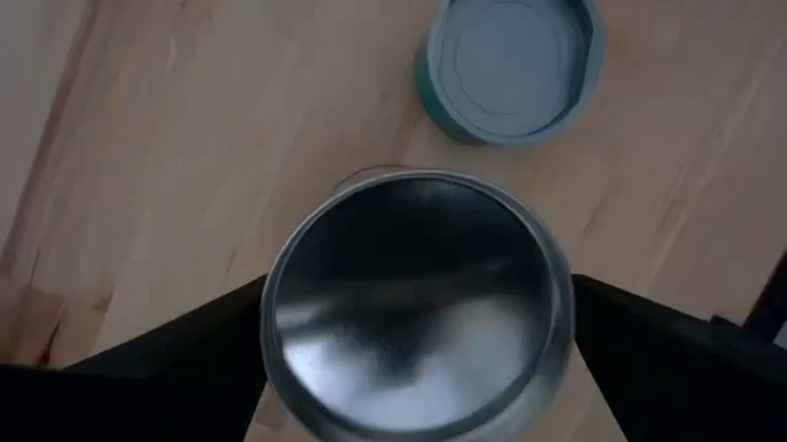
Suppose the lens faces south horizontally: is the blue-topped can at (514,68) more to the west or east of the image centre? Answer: west
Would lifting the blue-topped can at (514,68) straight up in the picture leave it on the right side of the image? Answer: yes
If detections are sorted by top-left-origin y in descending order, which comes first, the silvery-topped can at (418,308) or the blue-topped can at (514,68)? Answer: the silvery-topped can
